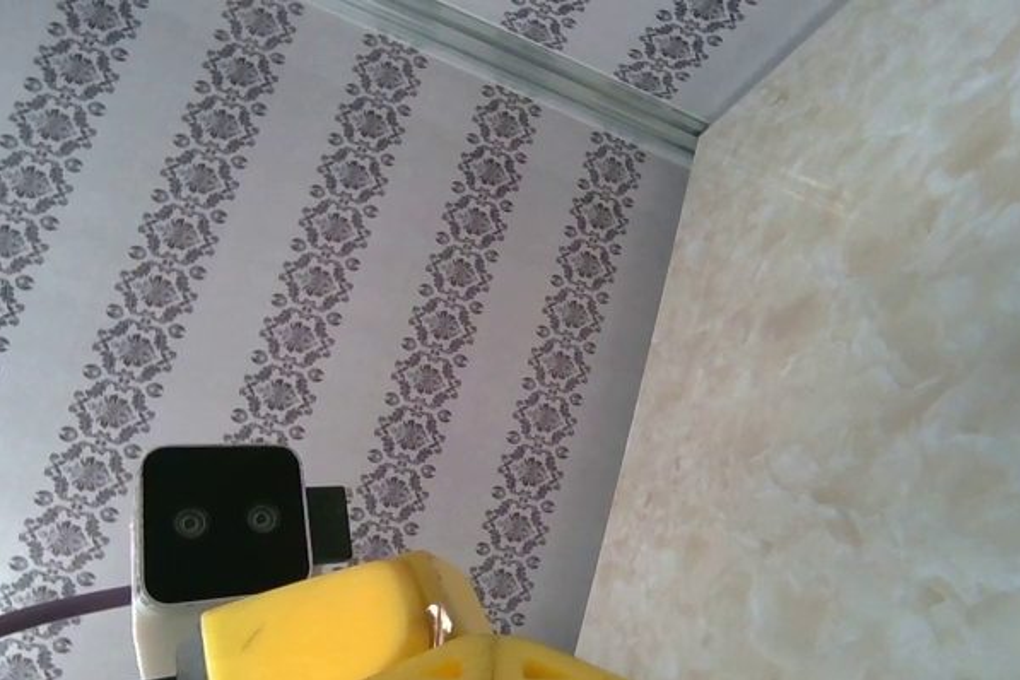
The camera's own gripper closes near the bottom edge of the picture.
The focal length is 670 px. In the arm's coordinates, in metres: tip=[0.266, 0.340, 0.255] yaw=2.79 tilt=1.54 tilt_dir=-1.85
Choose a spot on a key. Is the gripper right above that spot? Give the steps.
Key: pixel (438, 619)
Spot straight below the gripper: (495, 671)
Gap right in the picture ≈ 0.001 m
Gap up in the picture ≈ 0.006 m
Picture right, in the arm's axes = (cos(yaw), sin(yaw)) = (cos(2.79), sin(2.79)) = (-0.939, 0.344)
Picture up, in the arm's axes = (-sin(yaw), cos(yaw)) = (-0.344, -0.939)
Move = gap right · picture right + gap up · picture up = 0.001 · (-0.939, 0.344) + 0.006 · (-0.344, -0.939) = (-0.003, -0.005) m
Goal = tip + move = (0.266, 0.340) + (-0.003, -0.005) = (0.263, 0.335) m
Length of the move = √((-0.003)² + (-0.005)²) = 0.006 m
Lined up (within 0.02 m)? 0.006 < 0.02, so yes
